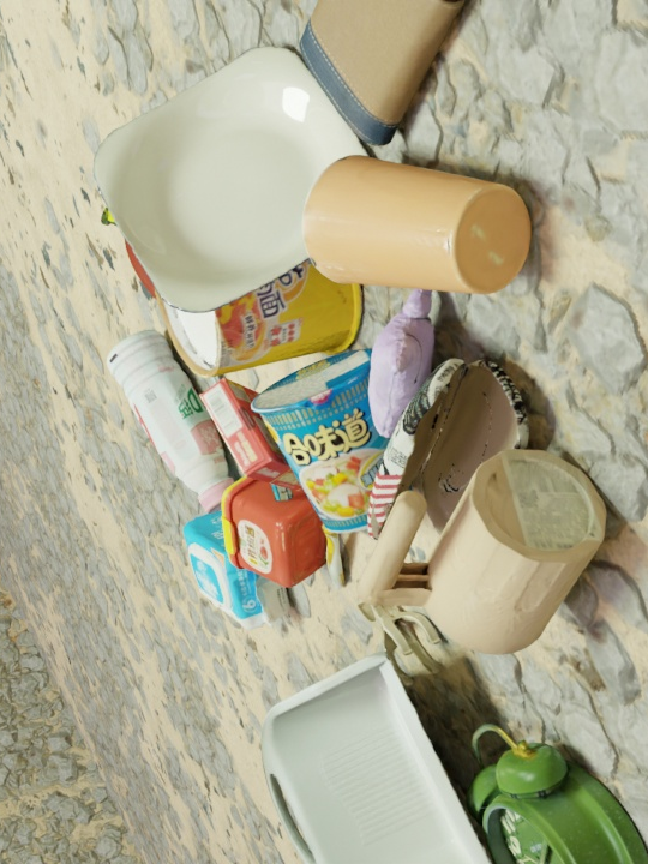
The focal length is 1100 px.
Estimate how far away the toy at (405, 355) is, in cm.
70.9
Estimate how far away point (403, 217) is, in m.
0.59
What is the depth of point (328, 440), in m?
0.74
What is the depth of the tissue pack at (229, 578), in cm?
113.3
